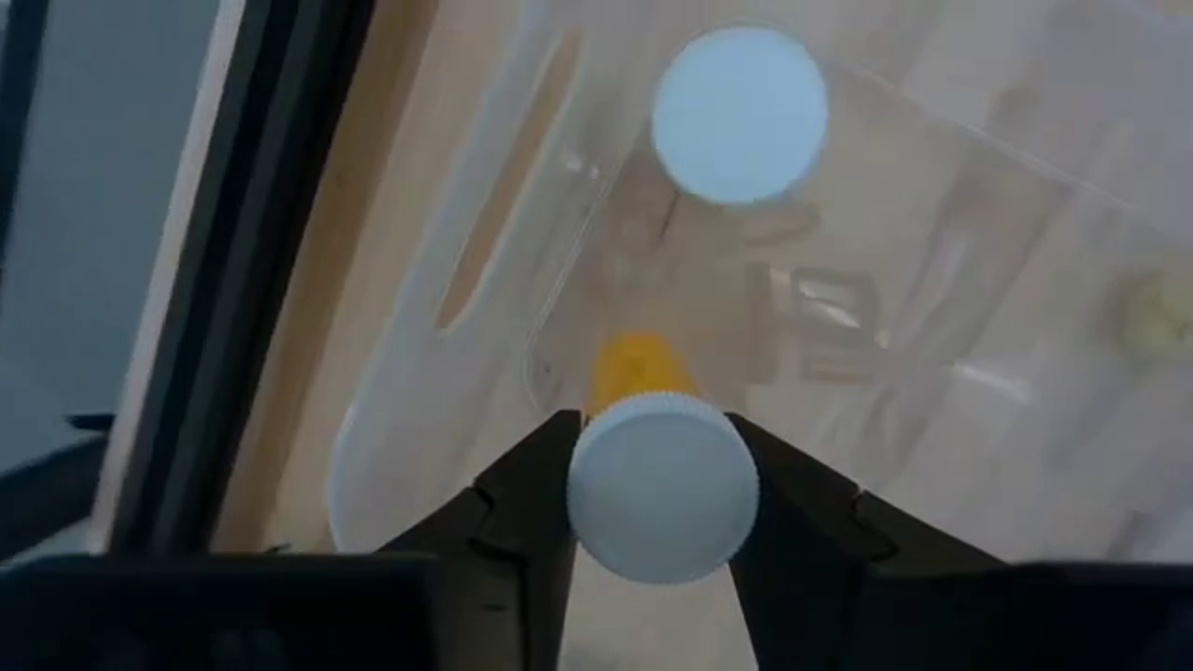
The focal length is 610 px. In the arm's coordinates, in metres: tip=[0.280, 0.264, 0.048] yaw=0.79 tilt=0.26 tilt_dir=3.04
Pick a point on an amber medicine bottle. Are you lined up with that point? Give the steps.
Amber medicine bottle: pixel (634, 366)
Going straight down, the gripper lands at: (656, 446)
Offset right in the image: about -0.006 m
Offset up in the image: about 0.012 m
Image right, in the arm's axes = (cos(yaw), sin(yaw)) = (cos(0.79), sin(0.79)) = (0.704, 0.710)
Image up, in the arm's axes = (-sin(yaw), cos(yaw)) = (-0.710, 0.704)
Move = offset right * image right + offset up * image up = -0.006 * (0.704, 0.710) + 0.012 * (-0.710, 0.704) = (-0.013, 0.004) m
Target = tip + move = (0.280, 0.264) + (-0.013, 0.004) = (0.267, 0.268) m
Distance to move = sqrt((-0.013)^2 + 0.004^2) = 0.014 m
Lined up (within 0.02 m)? 0.014 < 0.02, so yes
